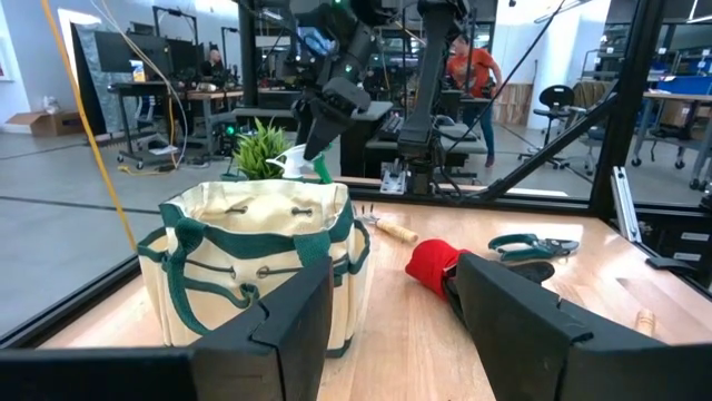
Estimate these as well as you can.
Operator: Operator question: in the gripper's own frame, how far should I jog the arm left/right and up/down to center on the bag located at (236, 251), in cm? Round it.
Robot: left: 10 cm, then down: 6 cm
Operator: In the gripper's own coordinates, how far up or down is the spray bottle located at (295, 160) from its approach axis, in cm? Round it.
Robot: down: 5 cm
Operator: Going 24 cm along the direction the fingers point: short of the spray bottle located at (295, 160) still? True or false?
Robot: true
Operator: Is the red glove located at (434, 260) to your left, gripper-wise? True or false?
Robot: false
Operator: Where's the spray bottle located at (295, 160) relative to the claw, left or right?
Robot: left
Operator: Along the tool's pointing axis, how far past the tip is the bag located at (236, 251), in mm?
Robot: 131 mm
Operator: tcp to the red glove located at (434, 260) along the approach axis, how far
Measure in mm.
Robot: 287 mm
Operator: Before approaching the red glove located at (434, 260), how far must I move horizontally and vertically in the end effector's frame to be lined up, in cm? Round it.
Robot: right: 8 cm, then down: 15 cm
